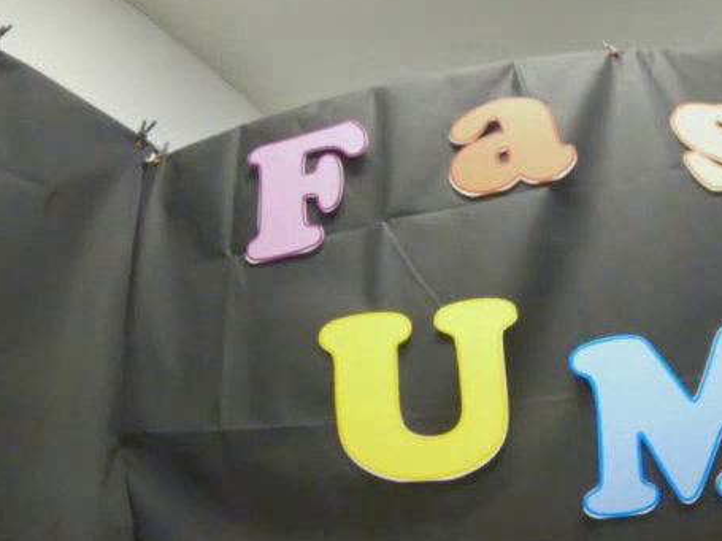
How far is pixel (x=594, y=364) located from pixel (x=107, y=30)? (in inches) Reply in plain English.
Pixel (x=594, y=364) and pixel (x=107, y=30) are 91.3 in apart.
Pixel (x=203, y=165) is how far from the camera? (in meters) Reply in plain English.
The z-distance from the camera to pixel (x=203, y=165) is 1.249 m.
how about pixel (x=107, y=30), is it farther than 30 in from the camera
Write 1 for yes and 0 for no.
1
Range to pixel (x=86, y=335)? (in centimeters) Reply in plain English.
The camera sees pixel (x=86, y=335) at a depth of 97.5 cm.
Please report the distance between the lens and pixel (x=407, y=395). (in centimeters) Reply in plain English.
Seen from the camera, pixel (x=407, y=395) lies at a depth of 83.1 cm.
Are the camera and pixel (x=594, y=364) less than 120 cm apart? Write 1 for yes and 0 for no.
1
